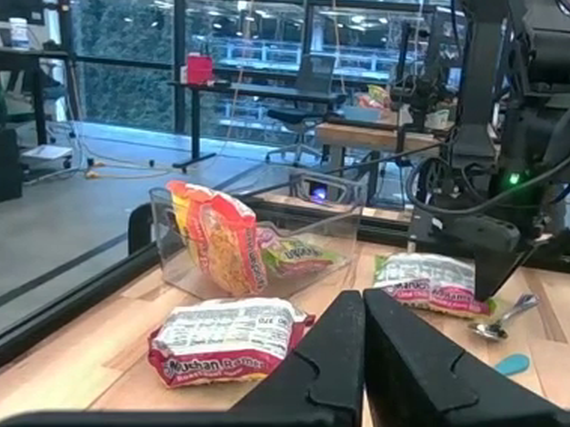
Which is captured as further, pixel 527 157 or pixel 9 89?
pixel 9 89

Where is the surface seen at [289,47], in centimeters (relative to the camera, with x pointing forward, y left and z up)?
(456.1, -5.3, 153.6)

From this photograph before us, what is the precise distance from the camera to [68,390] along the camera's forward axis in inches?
15.48

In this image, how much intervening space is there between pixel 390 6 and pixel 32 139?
350.3cm

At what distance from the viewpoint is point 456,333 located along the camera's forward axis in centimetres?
49.9

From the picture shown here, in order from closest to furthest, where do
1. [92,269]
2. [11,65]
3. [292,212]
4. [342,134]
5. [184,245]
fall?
[184,245] < [292,212] < [342,134] < [92,269] < [11,65]

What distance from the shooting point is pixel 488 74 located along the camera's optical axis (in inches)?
25.44

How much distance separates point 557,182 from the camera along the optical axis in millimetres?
412

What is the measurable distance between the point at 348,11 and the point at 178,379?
4452mm

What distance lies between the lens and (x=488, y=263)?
494mm

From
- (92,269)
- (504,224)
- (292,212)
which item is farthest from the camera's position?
(92,269)

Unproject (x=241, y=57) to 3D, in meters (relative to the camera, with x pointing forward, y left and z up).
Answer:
(4.718, 0.402, 1.478)

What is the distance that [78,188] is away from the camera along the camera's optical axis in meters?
4.11

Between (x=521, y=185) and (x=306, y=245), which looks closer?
(x=521, y=185)

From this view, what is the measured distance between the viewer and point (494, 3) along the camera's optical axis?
623 mm

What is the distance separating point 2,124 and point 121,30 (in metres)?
1.77

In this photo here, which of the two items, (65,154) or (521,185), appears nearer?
(521,185)

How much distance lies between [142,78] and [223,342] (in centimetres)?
510.6

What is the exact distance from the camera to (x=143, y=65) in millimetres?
5021

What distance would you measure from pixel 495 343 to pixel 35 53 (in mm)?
4138

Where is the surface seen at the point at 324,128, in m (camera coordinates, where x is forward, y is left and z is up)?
(2.116, -0.174, 0.367)

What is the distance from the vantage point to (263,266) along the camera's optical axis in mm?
530

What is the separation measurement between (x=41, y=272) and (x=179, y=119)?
9.077 feet
